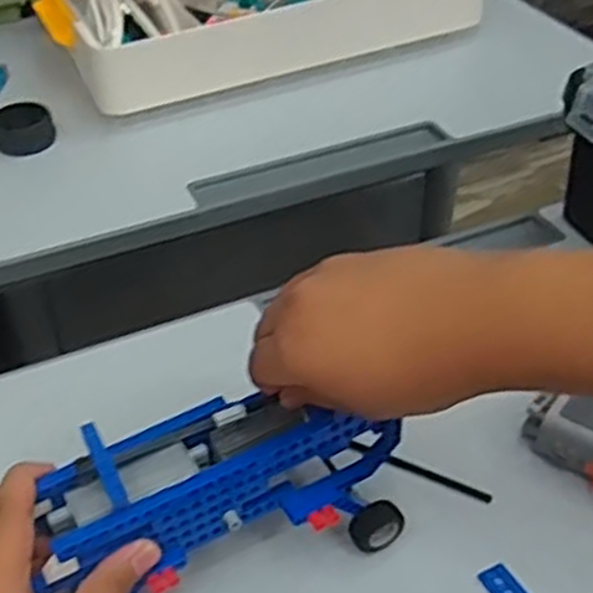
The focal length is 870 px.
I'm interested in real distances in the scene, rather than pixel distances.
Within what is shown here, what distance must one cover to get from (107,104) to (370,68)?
11.98 inches

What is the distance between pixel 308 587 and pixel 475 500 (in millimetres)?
112

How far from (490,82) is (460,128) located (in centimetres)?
5.7

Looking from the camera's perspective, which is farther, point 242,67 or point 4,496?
point 242,67

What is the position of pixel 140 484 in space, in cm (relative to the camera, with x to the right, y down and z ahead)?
(-7.6, 9.2, 42.0)

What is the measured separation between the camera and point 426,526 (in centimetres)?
50.0

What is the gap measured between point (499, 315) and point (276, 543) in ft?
0.721

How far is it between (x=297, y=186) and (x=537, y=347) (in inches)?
18.84

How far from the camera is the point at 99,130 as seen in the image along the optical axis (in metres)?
0.847

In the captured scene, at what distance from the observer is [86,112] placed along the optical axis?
2.795ft

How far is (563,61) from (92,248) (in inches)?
21.88

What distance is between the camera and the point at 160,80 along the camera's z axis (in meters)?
0.858

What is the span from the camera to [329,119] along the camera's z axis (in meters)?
0.956

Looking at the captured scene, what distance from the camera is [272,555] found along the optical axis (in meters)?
0.486

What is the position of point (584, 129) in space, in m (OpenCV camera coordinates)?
(0.193, -0.113, 0.628)

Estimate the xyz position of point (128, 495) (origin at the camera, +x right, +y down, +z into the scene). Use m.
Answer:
(-0.081, 0.096, 0.410)

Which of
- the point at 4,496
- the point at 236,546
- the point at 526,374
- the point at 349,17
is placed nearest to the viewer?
the point at 526,374

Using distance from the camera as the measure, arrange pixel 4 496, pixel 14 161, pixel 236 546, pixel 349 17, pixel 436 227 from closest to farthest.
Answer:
pixel 4 496, pixel 236 546, pixel 14 161, pixel 349 17, pixel 436 227

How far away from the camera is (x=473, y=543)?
491 millimetres

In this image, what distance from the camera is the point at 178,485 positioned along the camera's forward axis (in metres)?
0.420

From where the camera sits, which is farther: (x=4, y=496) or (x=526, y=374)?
(x=4, y=496)

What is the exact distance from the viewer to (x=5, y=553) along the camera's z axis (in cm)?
37.5
